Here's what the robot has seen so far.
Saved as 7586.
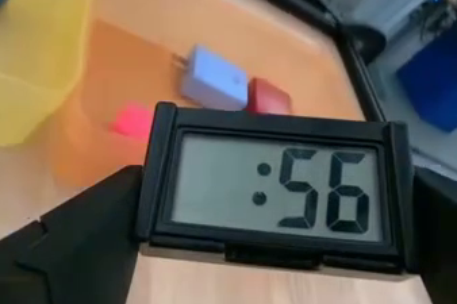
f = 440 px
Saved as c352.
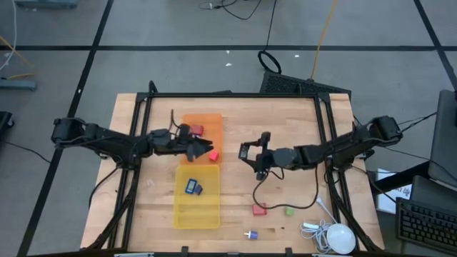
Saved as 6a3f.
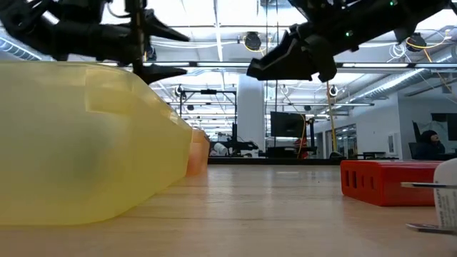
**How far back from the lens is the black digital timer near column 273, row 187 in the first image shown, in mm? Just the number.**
94

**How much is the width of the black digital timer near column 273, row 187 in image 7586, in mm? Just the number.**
33

